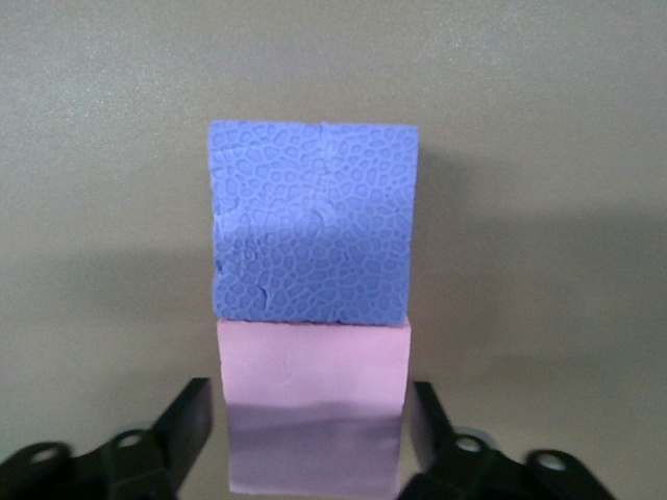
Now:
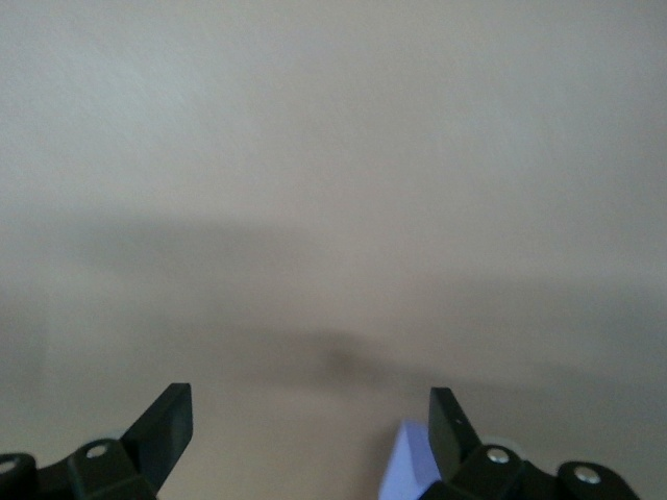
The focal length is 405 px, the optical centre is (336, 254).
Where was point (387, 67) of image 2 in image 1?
out of view
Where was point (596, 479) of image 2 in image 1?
on the gripper
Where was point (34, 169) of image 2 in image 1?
out of view
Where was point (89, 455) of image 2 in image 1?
on the gripper
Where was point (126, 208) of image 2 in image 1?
out of view
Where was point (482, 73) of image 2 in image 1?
out of view
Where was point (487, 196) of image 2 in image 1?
out of view
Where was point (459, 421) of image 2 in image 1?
on the gripper
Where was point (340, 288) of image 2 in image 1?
out of view
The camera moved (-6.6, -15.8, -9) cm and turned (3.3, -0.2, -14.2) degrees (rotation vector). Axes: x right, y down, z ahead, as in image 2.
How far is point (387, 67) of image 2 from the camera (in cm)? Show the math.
Same point in image 1: out of view, so can't triangulate
Depth: about 22.6 cm
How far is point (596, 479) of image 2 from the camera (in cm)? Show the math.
Same point in image 1: it moves with the camera, so can't triangulate
Depth: about 9.3 cm
